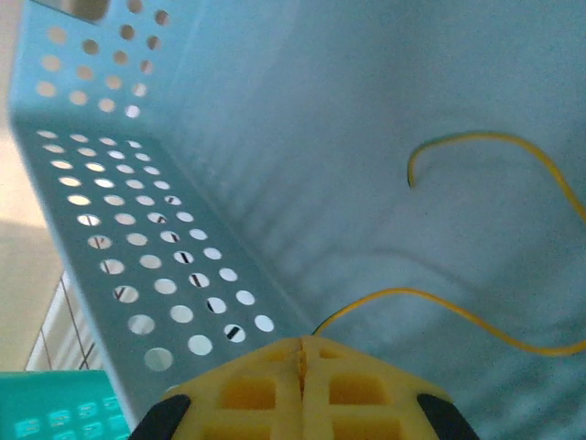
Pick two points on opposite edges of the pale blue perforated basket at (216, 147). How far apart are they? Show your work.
Real size ~ 18.5 cm
Opposite edges: (46, 213), (573, 213)
Apparent size = 573 - 46 = 527 px
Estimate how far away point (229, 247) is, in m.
0.182
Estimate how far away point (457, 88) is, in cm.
12.1
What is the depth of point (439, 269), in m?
0.126
